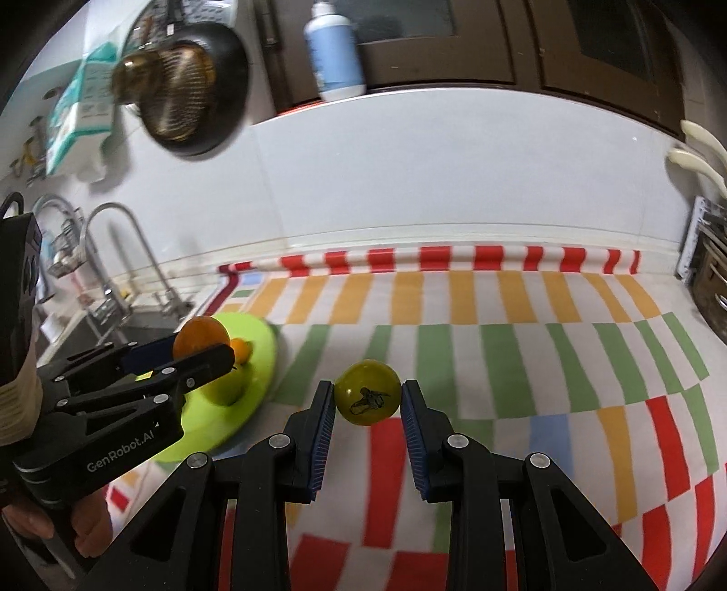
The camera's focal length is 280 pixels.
### Is the surface at <473, 367> or is the surface at <171, 437> the farther one from the camera? Tell me briefly.
The surface at <473, 367> lies farther out.

### Of the surface at <411, 101> and the surface at <596, 376>, is the latter farther from the camera?
No

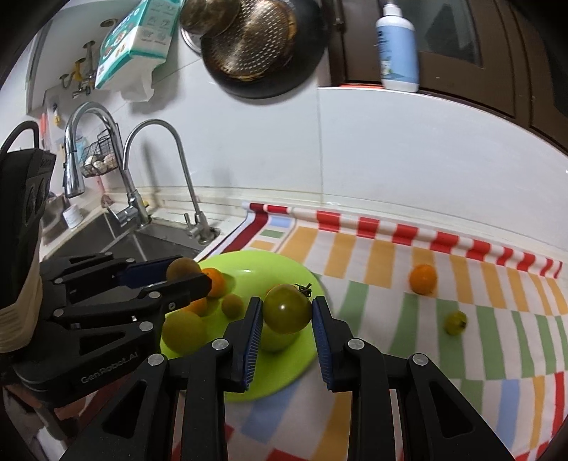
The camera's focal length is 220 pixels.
### Is the surface at <148, 97> or is the surface at <272, 400> the farther one from the camera? Tell me briefly.
The surface at <148, 97> lies farther out.

### Of the surface at <450, 147> and the surface at <403, 372>, is the latter farther from the camera?
No

